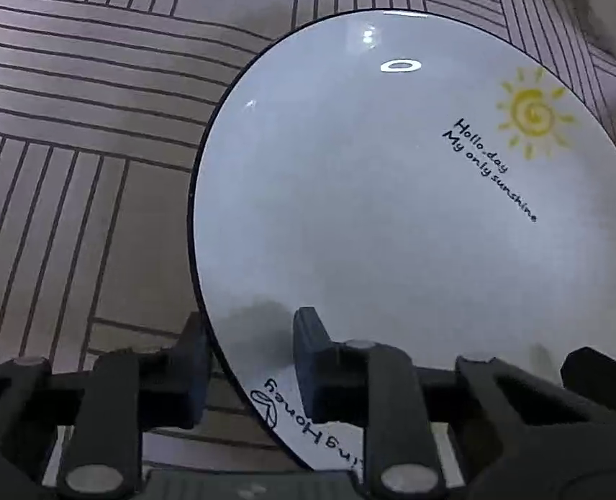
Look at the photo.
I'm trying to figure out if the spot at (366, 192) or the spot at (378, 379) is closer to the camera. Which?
the spot at (378, 379)
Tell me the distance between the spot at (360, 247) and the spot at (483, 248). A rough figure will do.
about 54 mm
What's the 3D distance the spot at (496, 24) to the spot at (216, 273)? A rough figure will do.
about 232 mm
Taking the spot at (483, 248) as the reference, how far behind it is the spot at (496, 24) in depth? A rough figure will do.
about 76 mm
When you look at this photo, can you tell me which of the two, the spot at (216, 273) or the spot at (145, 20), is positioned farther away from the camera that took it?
the spot at (145, 20)
